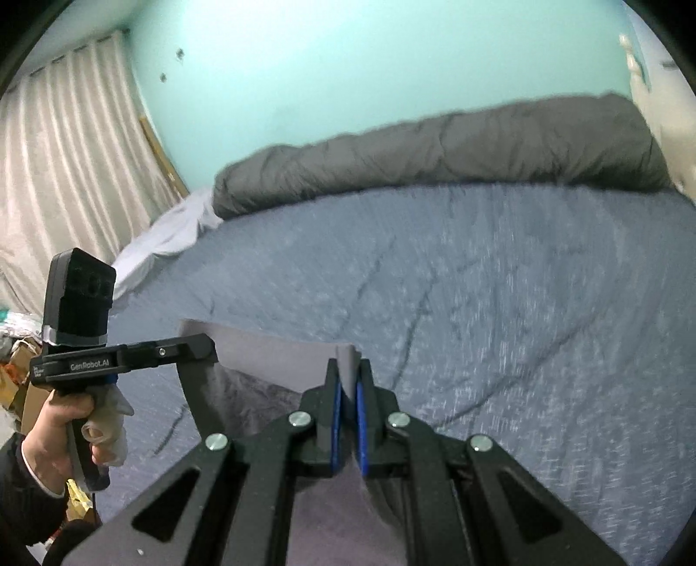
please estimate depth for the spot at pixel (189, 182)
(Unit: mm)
1603 millimeters
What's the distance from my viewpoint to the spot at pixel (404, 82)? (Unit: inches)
29.5 inches
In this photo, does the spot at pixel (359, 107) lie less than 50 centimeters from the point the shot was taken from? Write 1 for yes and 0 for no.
0
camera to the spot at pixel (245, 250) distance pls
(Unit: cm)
79.8 centimeters
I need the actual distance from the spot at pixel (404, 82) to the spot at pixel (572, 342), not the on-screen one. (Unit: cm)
101.2 centimeters
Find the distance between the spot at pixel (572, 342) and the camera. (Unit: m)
0.250 meters
